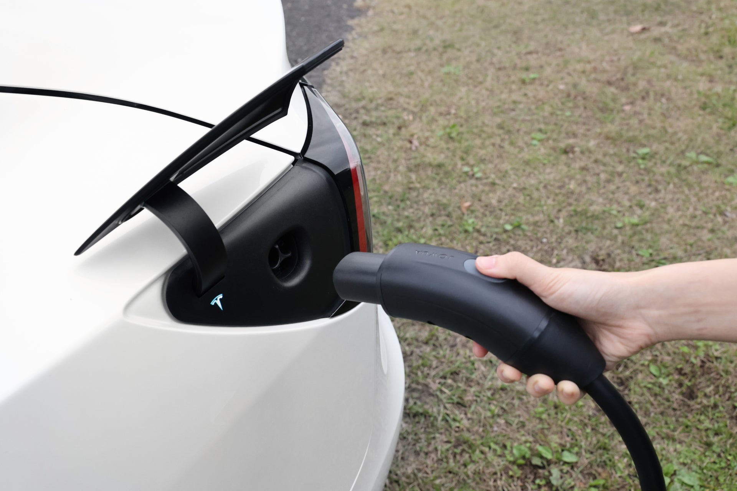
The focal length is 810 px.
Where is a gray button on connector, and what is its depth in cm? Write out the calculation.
Location: (475, 272)
Opposite edges: (463, 262), (503, 282)
Span in pixels = √((503 − 463)² + (282 − 262)²) = 45 px
Real span ≈ 3.4 cm
Depth = focal length × real span ÷ span in pixels = 810 × 3.4 ÷ 45 = 61.2 cm
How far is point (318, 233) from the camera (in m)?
0.651
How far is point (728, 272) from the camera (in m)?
0.714
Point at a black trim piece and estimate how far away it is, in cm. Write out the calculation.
Location: (218, 140)
Opposite edges: (74, 253), (342, 43)
Span in pixels = √((342 − 74)² + (253 − 43)²) = 340 px
Real span ≈ 23.0 cm
Depth = focal length × real span ÷ span in pixels = 810 × 23.0 ÷ 340 = 54.8 cm
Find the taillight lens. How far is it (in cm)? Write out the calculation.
Location: (356, 180)
Opposite edges: (319, 93), (370, 250)
Span in pixels = √((370 − 319)² + (250 − 93)²) = 165 px
Real span ≈ 14.3 cm
Depth = focal length × real span ÷ span in pixels = 810 × 14.3 ÷ 165 = 70.2 cm
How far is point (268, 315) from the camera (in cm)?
61.1
